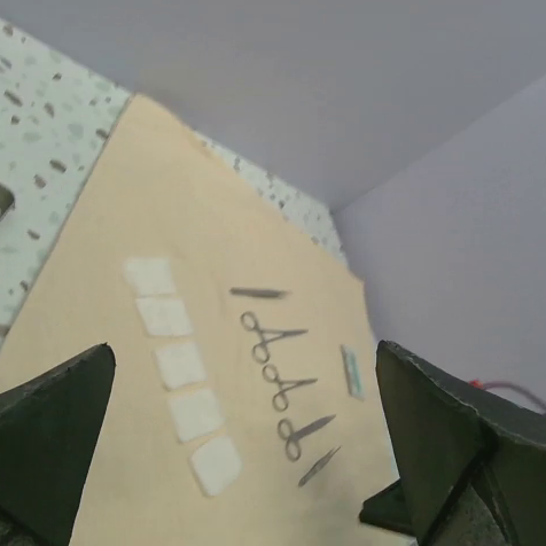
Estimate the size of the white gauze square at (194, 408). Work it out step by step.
Actual size ≈ 4.6 cm
Endpoints: (189, 393), (203, 435)
Size in pixels = √((203 − 189)² + (435 − 393)²) = 44 px
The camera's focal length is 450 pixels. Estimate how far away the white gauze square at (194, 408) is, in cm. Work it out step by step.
Distance = focal length × actual size / size in pixels = 450 × 4.6 / 44 = 47.0 cm
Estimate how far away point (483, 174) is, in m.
0.904
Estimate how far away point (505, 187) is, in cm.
86.8
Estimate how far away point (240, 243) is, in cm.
70.9
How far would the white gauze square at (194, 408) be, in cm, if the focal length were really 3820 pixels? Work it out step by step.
Distance = focal length × actual size / size in pixels = 3820 × 4.6 / 44 = 399.4 cm
